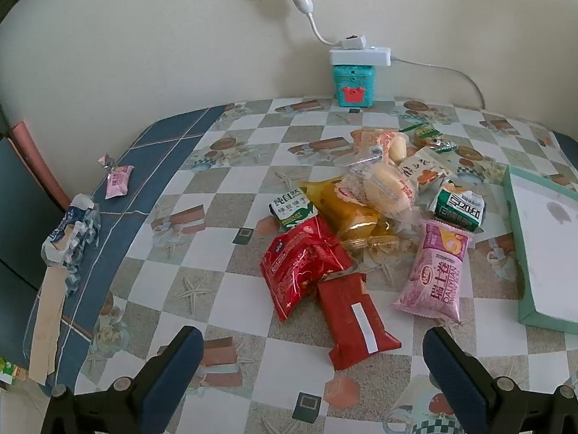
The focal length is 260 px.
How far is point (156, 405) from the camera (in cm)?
6.1
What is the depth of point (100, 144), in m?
0.672
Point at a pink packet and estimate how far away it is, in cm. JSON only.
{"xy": [437, 274], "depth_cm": 20.8}
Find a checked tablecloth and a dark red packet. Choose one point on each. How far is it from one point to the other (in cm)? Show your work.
Checked tablecloth: pixel (210, 268), depth ≈ 28.3 cm
Dark red packet: pixel (355, 323), depth ≈ 20.4 cm
Gap across the image ≈ 15.7 cm
Depth gap = 28.3 − 20.4 = 7.9 cm
Total distance = √(gap across the image² + depth gap²) = √(15.7² + 7.9²) = 17.6 cm
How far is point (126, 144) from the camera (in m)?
0.674
